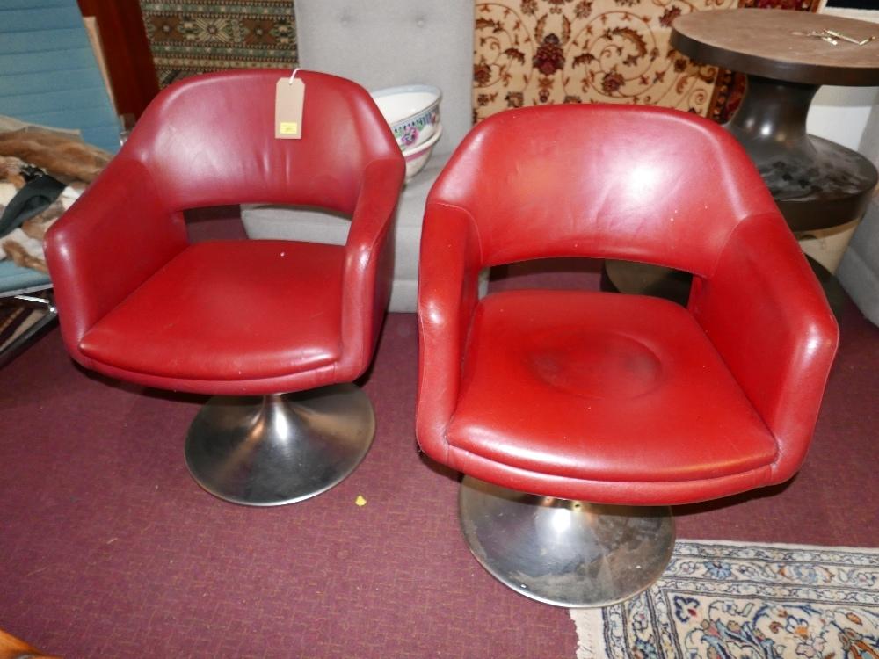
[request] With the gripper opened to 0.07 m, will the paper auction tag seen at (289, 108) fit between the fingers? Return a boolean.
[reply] True
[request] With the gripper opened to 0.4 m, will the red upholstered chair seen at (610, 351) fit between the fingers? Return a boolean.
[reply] False
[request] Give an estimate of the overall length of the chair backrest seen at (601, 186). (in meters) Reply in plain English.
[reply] Taking its longest dimension, the chair backrest seen at (601, 186) measures about 0.53 m.
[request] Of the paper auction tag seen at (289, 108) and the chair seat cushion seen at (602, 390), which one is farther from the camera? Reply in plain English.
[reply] When the chair seat cushion seen at (602, 390) and the paper auction tag seen at (289, 108) are compared by camera distance, the farther is the paper auction tag.
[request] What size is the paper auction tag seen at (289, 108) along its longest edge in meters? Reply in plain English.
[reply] In real life, the paper auction tag seen at (289, 108) is about 0.11 m long.
